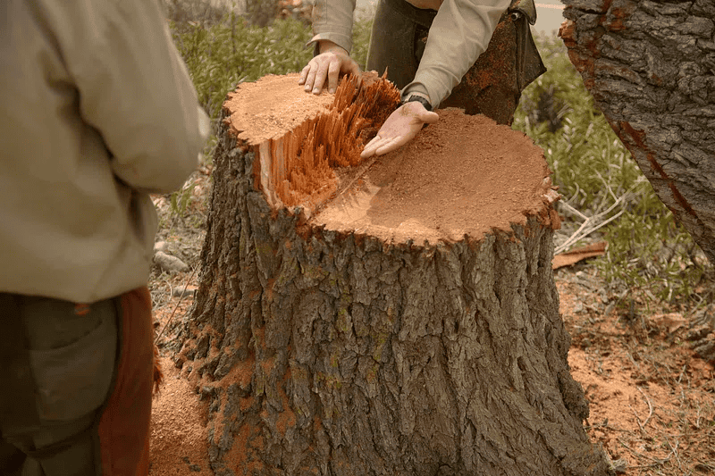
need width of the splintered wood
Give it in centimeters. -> ~33 centimeters
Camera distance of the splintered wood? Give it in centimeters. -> ~181 centimeters
